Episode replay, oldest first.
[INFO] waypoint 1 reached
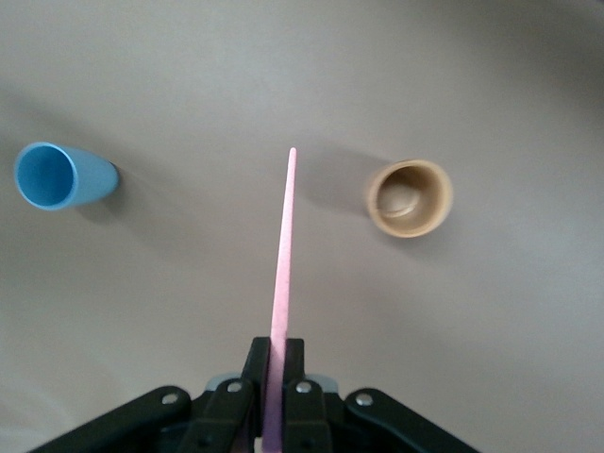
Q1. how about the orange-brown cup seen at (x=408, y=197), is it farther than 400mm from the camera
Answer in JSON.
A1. {"value": true}

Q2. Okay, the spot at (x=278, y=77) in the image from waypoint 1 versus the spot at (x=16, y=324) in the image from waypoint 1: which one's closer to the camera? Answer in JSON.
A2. {"value": "spot at (x=278, y=77) in the image from waypoint 1"}

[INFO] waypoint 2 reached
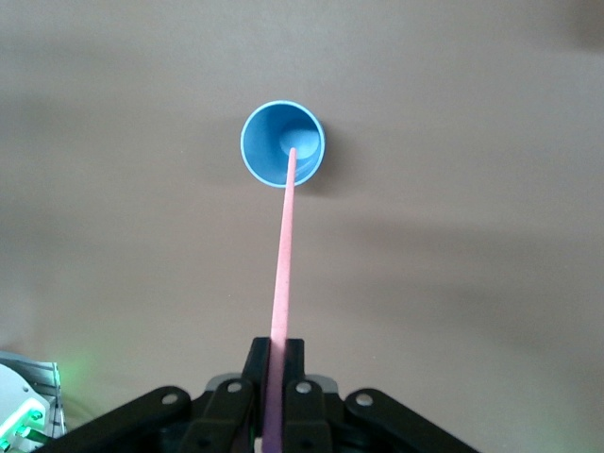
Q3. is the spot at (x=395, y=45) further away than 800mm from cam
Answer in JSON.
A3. {"value": false}

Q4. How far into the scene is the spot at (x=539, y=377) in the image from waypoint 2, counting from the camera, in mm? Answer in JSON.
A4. {"value_mm": 482}

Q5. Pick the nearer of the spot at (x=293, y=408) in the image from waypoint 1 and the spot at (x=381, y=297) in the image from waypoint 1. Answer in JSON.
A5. {"value": "spot at (x=293, y=408) in the image from waypoint 1"}

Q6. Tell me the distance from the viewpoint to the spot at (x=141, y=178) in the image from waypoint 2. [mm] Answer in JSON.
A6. {"value_mm": 485}

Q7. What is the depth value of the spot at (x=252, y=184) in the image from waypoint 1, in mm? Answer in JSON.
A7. {"value_mm": 517}

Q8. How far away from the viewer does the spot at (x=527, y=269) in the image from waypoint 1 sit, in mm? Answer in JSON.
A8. {"value_mm": 499}

